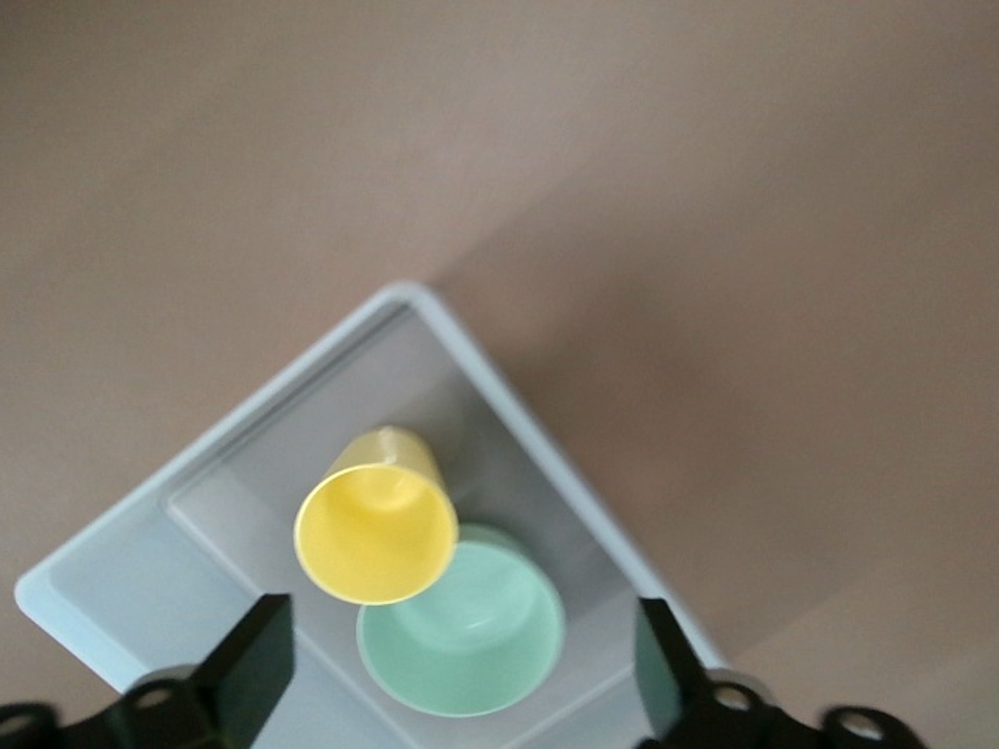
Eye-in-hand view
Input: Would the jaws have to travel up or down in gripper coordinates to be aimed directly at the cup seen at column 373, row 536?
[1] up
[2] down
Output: 2
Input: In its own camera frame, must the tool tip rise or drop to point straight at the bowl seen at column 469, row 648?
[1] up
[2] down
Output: 2
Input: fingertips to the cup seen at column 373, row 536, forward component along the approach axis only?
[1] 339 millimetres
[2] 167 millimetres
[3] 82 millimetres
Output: 2
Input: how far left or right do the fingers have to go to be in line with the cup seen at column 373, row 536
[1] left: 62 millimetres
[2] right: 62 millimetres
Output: 1
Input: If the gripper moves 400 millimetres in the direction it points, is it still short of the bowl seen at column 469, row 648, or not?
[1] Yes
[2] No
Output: 2
